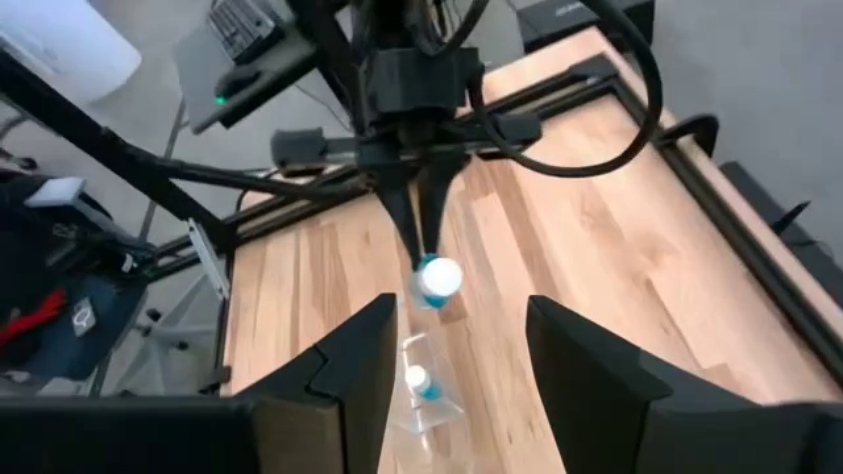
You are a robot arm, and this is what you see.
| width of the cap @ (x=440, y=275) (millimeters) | 24 |
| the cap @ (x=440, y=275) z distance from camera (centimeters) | 24 |
